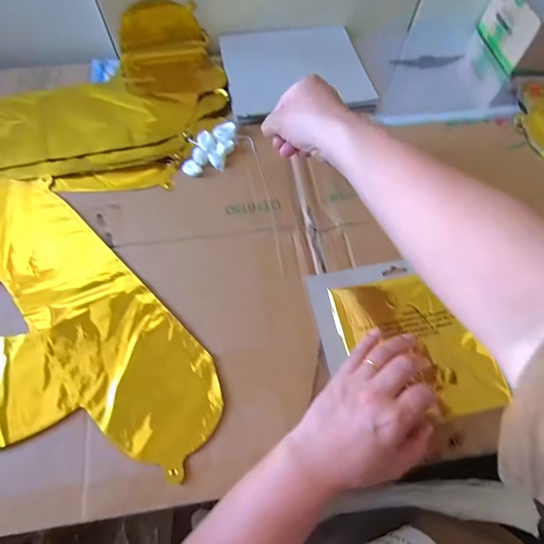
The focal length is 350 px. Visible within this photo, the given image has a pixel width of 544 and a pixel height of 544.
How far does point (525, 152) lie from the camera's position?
18.17 inches

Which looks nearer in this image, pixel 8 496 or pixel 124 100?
pixel 8 496

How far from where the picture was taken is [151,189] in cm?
41.5

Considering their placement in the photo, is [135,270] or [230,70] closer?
[135,270]

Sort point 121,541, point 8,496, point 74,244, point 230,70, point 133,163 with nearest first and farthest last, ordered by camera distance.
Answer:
point 8,496 → point 74,244 → point 133,163 → point 230,70 → point 121,541

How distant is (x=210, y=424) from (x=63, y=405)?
13.3 centimetres

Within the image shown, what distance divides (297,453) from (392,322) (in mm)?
157

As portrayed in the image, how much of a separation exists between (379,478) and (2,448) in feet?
1.048

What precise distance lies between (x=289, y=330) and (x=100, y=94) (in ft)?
1.351

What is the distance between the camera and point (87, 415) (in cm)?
31.0

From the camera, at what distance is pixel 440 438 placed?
31.3 cm

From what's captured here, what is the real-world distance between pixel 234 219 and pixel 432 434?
290mm

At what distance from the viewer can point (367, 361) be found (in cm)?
30.3

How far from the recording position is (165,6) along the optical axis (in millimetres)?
473

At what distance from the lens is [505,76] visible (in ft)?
1.719

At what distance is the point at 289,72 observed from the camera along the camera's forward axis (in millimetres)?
500

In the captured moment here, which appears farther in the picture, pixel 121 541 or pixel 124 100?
pixel 121 541

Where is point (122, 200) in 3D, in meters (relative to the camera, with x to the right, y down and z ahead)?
(-0.175, -0.084, 0.408)

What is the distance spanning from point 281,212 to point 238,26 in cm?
49.2

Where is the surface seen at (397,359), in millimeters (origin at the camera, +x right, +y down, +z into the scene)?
(106, 74, 293)

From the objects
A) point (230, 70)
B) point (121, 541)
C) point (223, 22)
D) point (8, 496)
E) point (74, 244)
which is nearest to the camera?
point (8, 496)

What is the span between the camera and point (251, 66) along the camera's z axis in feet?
1.660

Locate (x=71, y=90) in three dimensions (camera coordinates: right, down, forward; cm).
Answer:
(-27.6, -25.0, 48.0)
